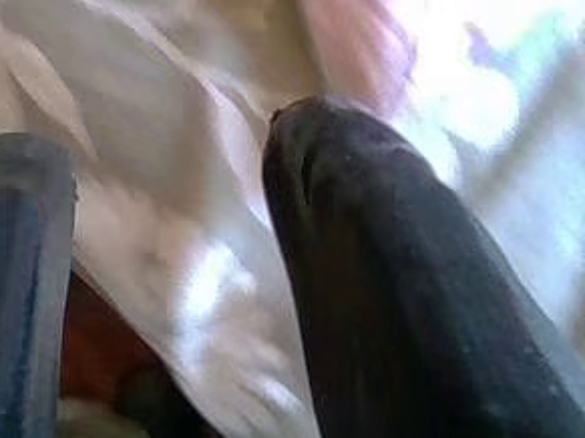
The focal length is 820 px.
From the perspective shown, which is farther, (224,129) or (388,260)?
(224,129)

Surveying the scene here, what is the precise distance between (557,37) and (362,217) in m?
0.18

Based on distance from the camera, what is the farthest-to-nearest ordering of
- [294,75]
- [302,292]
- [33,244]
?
[294,75] > [302,292] > [33,244]

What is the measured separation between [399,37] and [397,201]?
157 millimetres

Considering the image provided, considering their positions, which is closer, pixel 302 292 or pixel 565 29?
pixel 302 292

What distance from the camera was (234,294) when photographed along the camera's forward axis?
0.24 m

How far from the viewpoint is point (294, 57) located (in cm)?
21.7

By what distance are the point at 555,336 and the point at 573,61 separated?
186mm

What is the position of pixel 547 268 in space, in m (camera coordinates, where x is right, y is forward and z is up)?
(0.069, 0.237, -0.014)

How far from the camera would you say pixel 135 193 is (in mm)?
236

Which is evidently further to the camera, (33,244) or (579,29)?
(579,29)

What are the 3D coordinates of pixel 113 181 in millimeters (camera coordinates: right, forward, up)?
(-54, 235, 11)

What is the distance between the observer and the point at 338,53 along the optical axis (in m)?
0.22

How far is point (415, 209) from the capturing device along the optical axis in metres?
0.07

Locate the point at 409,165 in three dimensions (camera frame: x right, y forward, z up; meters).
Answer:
(0.011, 0.079, 0.005)

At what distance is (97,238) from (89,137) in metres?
0.03

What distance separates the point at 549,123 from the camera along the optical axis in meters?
0.23

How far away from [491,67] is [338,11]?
0.05m

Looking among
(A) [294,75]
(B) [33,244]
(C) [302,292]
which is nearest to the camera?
(B) [33,244]

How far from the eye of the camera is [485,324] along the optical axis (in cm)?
6.3

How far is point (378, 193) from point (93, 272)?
0.619 feet

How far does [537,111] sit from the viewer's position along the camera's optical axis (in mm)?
234

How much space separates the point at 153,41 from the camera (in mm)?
219
